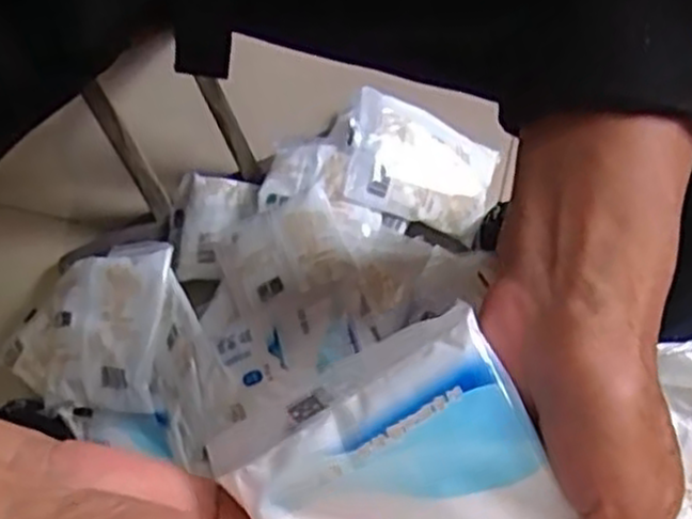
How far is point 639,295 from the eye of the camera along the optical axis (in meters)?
0.26

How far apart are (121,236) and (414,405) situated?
574mm

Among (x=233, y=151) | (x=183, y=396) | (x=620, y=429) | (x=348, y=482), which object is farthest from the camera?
(x=233, y=151)

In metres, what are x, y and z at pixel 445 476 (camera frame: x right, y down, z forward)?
(0.035, 0.075, 0.279)

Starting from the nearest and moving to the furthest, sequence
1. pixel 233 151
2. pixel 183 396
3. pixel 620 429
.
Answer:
pixel 620 429 → pixel 183 396 → pixel 233 151

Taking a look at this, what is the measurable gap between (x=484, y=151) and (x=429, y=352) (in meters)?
0.56

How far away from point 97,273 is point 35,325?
8.5 cm

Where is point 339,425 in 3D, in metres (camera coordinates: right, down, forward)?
(-0.003, 0.061, 0.298)

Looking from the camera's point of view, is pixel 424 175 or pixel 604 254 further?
pixel 424 175

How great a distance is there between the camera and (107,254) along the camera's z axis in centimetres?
77.8

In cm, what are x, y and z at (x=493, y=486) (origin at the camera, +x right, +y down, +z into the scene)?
(5.1, 7.8, 27.6)

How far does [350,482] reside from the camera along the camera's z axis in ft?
0.94

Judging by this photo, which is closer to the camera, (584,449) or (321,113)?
(584,449)

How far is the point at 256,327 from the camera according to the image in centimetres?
67.0

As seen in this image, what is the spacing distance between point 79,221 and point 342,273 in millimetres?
324

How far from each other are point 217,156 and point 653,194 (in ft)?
1.93

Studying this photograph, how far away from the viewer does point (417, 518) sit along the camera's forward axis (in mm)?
282

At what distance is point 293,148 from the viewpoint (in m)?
0.77

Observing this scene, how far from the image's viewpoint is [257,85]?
0.79 metres

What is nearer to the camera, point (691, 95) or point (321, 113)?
point (691, 95)

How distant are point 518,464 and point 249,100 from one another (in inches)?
23.72

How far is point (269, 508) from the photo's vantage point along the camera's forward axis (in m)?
0.30

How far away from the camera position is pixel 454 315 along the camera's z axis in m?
0.29
